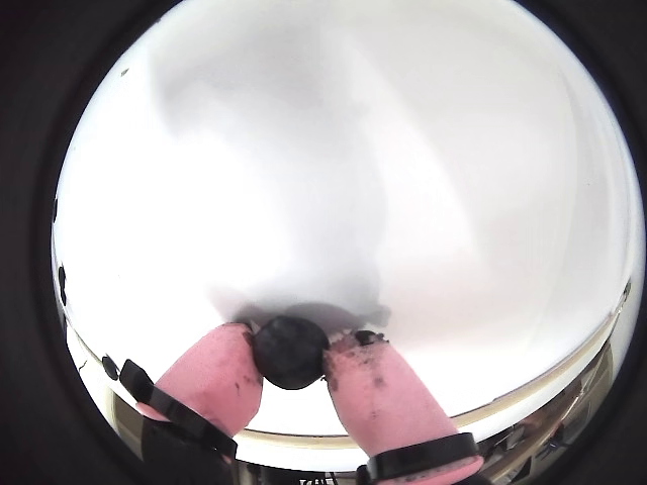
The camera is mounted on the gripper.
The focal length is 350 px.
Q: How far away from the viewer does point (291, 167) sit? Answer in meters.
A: ~0.119m
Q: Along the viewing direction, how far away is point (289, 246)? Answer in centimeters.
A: ~12.1cm
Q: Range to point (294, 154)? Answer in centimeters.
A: ~11.9cm
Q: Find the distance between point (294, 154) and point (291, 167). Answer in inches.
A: ~0.2in
